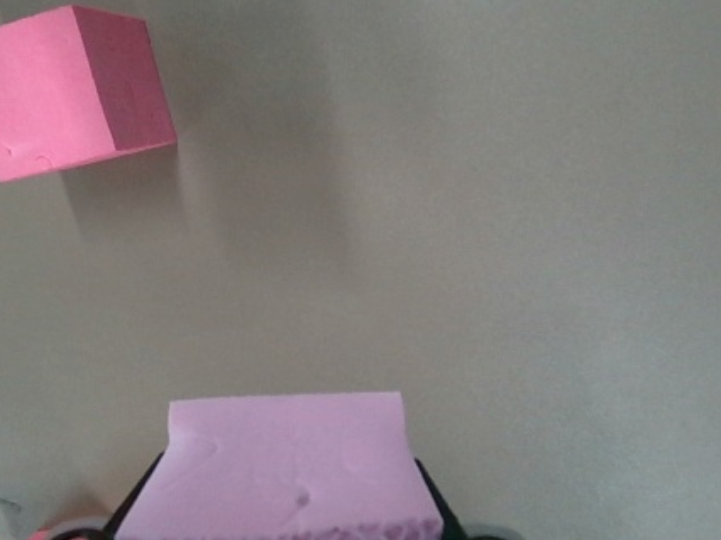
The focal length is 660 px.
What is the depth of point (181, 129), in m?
0.32
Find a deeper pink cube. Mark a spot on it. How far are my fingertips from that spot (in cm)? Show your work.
Where the fingertips would meet: pixel (290, 510), depth ≈ 16.4 cm
Deeper pink cube: pixel (60, 88), depth ≈ 26.1 cm
Forward = object depth - fingertip depth = 26.1 - 16.4 = 9.7 cm
Right of the fingertips ≈ -9.8 cm
Down from the fingertips ≈ -13.2 cm
Straight-line distance = sqrt(forward^2 + right^2 + down^2) = sqrt(9.7^2 + (-9.8)^2 + (-13.2)^2) = 19.1 cm
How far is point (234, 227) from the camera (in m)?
0.32
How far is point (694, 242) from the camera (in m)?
0.28
